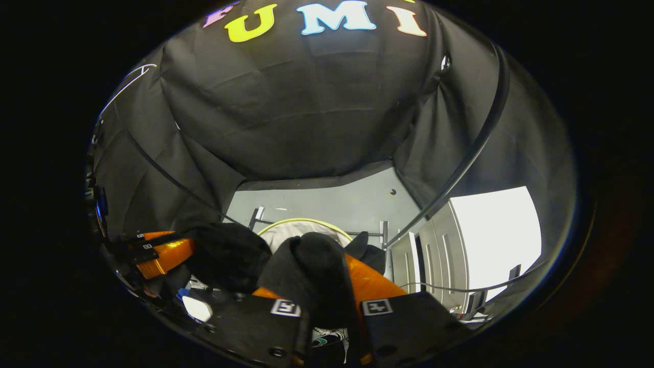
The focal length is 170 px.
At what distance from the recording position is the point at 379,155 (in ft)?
3.475

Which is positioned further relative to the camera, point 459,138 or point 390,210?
point 390,210

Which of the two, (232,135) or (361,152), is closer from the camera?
(232,135)

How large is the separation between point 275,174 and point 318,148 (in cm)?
37.8

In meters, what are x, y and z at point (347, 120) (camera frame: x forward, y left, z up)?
(0.789, -0.099, 0.402)

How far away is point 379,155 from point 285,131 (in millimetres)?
646

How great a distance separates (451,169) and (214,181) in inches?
59.27

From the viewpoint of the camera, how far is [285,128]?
0.783 m

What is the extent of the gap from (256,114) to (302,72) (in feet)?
1.066

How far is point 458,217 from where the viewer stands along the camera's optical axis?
0.298m

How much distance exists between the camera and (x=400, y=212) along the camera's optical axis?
3.046ft

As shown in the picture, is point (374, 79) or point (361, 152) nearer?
point (374, 79)

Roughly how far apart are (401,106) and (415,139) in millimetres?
267

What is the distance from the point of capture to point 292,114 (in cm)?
71.5

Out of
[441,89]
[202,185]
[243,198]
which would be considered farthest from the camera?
[243,198]

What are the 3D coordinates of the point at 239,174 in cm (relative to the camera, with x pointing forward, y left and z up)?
(104.8, 64.1, 10.8)

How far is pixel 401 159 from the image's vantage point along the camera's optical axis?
1.028 meters

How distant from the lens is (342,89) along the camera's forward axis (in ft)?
2.045

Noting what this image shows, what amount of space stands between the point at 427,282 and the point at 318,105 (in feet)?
3.079

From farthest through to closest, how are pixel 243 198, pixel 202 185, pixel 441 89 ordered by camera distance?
1. pixel 243 198
2. pixel 202 185
3. pixel 441 89

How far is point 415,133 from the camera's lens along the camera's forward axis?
86.6cm

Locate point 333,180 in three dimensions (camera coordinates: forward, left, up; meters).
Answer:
(1.157, -0.035, 0.061)

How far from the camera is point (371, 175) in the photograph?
1.141 metres
